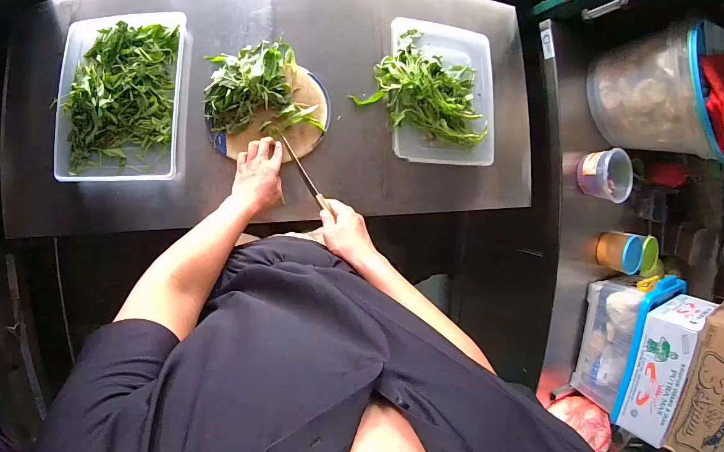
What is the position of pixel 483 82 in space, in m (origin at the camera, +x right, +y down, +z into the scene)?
(0.318, -0.367, 0.898)

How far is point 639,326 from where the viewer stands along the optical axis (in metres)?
0.832

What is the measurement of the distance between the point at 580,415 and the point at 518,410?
3.482ft

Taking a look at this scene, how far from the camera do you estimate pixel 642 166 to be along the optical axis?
39.77 inches

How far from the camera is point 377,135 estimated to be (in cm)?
85.5

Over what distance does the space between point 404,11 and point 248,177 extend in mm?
598

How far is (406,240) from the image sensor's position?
1.685 meters

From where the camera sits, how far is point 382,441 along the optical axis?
210mm

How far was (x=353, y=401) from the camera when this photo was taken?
8.63 inches

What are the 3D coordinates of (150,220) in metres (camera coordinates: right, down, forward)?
(-0.496, -0.011, 0.798)

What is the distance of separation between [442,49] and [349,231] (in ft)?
1.782

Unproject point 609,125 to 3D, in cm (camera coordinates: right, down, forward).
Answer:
(75.9, -29.6, 94.7)

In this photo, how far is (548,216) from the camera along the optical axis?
105.9 centimetres

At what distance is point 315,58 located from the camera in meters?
0.777

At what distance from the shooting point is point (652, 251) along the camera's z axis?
1.009 metres
